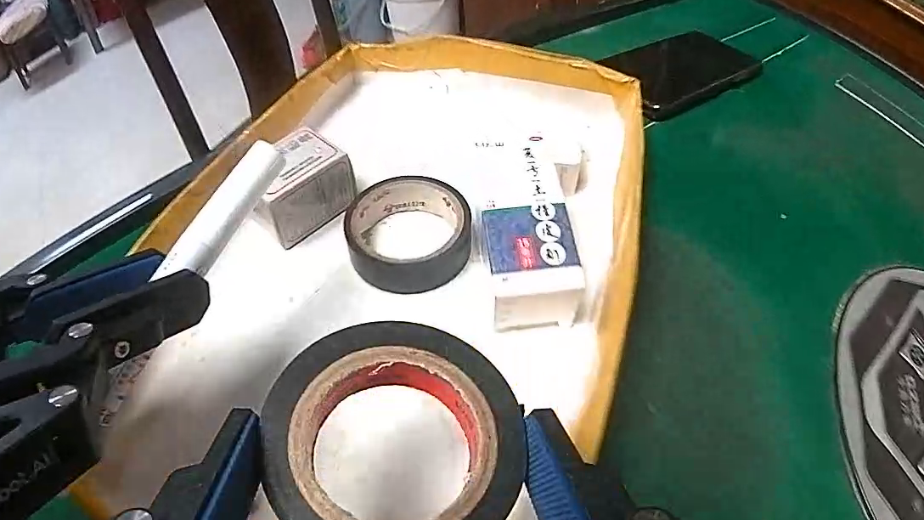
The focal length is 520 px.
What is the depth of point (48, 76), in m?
2.738
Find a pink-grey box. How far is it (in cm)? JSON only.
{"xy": [305, 184], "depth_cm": 23.3}
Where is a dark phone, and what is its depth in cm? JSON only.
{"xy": [684, 70], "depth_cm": 32.1}
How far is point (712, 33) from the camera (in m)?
0.380
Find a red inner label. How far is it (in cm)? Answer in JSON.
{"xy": [446, 388], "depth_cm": 12.3}
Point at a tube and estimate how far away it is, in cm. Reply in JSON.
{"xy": [226, 211], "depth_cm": 17.0}
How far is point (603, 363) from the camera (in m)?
0.146
